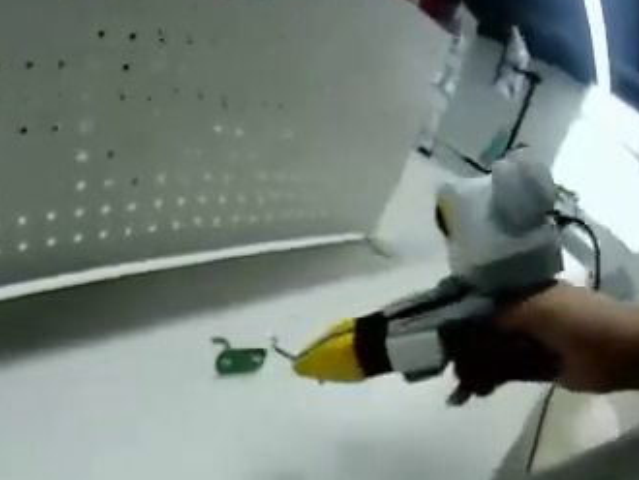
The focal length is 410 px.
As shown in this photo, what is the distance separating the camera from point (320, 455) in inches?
11.06

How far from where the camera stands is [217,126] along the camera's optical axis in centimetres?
37.6

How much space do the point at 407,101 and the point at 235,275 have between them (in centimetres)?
36.2

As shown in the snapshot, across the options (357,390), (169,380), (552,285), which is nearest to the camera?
(552,285)

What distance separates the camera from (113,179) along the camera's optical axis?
0.323 meters

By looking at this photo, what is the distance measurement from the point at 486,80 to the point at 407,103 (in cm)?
486.5

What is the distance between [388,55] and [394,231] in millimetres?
378

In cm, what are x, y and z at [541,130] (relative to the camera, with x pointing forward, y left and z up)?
(442.7, -276.5, 144.5)

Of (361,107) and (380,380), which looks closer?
(380,380)

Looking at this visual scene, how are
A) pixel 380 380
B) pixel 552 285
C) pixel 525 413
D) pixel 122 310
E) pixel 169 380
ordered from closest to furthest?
pixel 552 285 < pixel 169 380 < pixel 122 310 < pixel 380 380 < pixel 525 413

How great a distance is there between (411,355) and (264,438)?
0.440 ft

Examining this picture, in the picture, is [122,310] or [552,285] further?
[122,310]

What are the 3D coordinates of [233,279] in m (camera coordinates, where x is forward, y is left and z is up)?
(0.445, 0.095, -0.043)

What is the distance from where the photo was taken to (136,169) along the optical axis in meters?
0.335

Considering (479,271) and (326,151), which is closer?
(479,271)

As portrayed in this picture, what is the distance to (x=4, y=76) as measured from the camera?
210 mm

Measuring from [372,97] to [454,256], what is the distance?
0.334 m

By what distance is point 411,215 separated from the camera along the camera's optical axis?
3.104ft

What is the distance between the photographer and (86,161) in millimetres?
295

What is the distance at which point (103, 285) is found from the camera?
1.160 feet

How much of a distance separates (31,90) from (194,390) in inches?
10.34

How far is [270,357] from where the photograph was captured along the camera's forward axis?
14.05 inches

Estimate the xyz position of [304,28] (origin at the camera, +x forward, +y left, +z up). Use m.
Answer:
(0.384, 0.002, 0.218)
